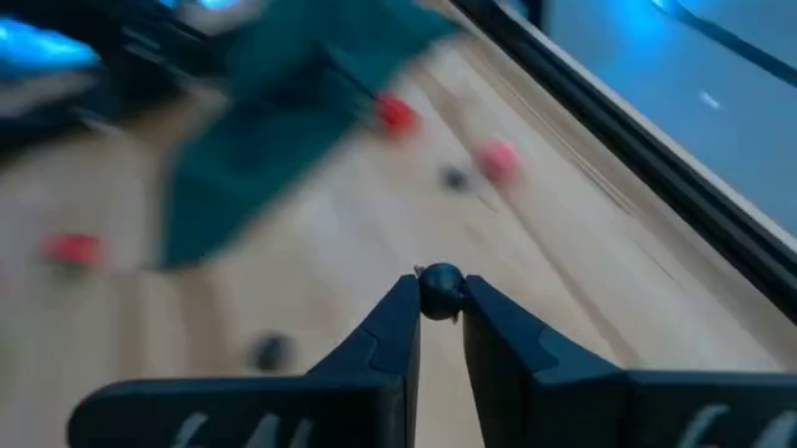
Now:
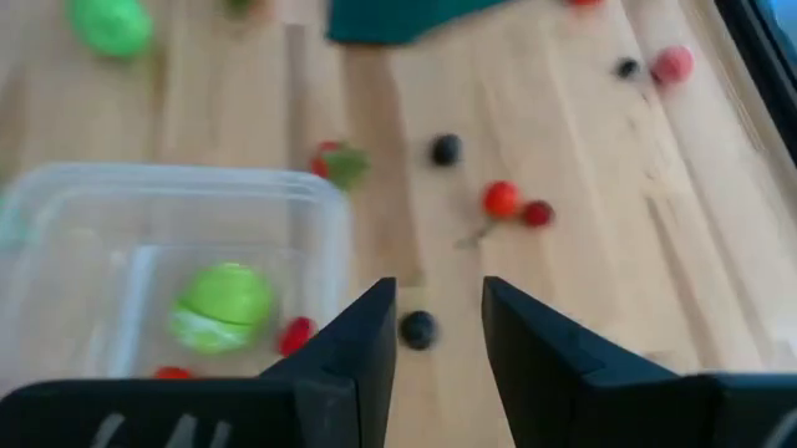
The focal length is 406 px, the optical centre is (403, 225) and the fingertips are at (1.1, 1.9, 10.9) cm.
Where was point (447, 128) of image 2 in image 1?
[273, 322]
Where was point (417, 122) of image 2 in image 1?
[246, 318]
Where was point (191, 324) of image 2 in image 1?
out of view
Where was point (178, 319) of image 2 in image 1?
out of view
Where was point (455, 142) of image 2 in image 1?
[279, 343]
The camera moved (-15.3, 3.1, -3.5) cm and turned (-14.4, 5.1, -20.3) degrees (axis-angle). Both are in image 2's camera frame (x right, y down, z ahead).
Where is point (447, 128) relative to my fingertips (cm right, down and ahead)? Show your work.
Same point in image 1: (273, 322)
Lens distortion: small
With the camera's turn undone = (273, 322) rotated by (14.4, -5.1, 20.3) degrees = (226, 163)
Disparity in x = 226 - 447 = -221 px
Pixels from centre = 226 - 403 = -177 px
Depth = (focal length * move right - pixels from centre * move ahead) / disparity = (406 * (-15.3) - (-177) * (-3.5)) / (-221) = (-6211.8 - 619.5) / (-221) = -6831.3 / (-221) = 30.9 cm
Right of the camera = (x - centre x) * depth / focal length = (447 - 403) * 30.9 / 406 = 3.3 cm
Down from the camera = (y - centre y) * depth / focal length = (128 - 225) * 30.9 / 406 = -7.4 cm
Offset = (right, down, depth) - fingertips = (3.3, -7.4, 30.9) - (1.1, 1.9, 10.9) = (2.2, -9.3, 20.0) cm
Is that point where the fingertips would close? no
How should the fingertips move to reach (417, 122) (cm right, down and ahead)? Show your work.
Same point in image 1: (246, 318)
Lens distortion: small
With the camera's turn undone = (246, 318) rotated by (14.4, -5.1, 20.3) degrees = (199, 150)
Disparity in x = 199 - 417 = -218 px
Pixels from centre = 199 - 403 = -204 px
Depth = (focal length * move right - pixels from centre * move ahead) / disparity = (406 * (-15.3) - (-204) * (-3.5)) / (-218) = (-6211.8 - 714) / (-218) = -6925.8 / (-218) = 31.8 cm
Right of the camera = (x - centre x) * depth / focal length = (417 - 403) * 31.8 / 406 = 1.1 cm
Down from the camera = (y - centre y) * depth / focal length = (122 - 225) * 31.8 / 406 = -8.1 cm
Offset = (right, down, depth) - fingertips = (1.1, -8.1, 31.8) - (1.1, 1.9, 10.9) = (0.0, -10.0, 20.9) cm
Is that point where the fingertips would close? no
